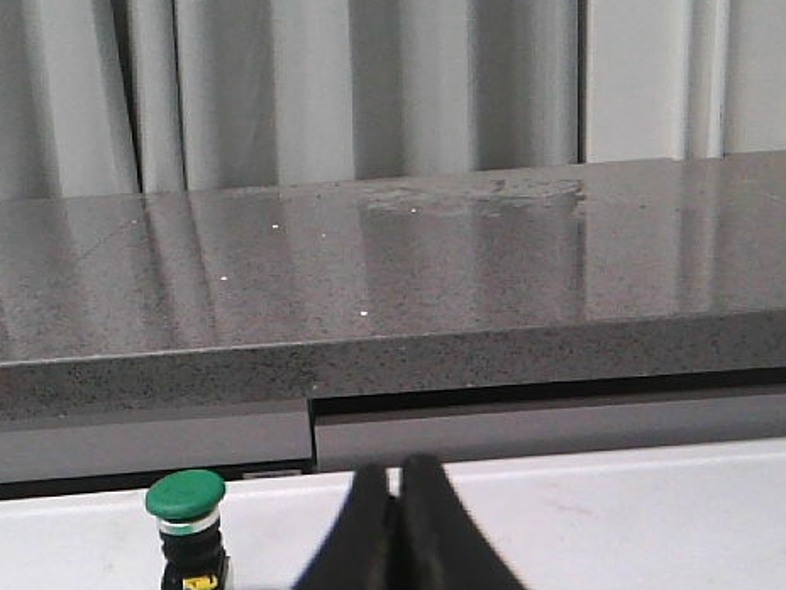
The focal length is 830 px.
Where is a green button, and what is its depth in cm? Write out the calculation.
Pixel: (185, 494)
Endpoints: (146, 495), (222, 495)
Size in the image = 222 − 146 = 76 px
Real size ≈ 3.7 cm
Distance from the camera = focal length × real size ÷ size in the image = 830 × 3.7 ÷ 76 = 40.4 cm
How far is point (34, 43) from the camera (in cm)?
107.1
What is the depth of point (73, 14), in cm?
104.2
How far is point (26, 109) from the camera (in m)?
1.109
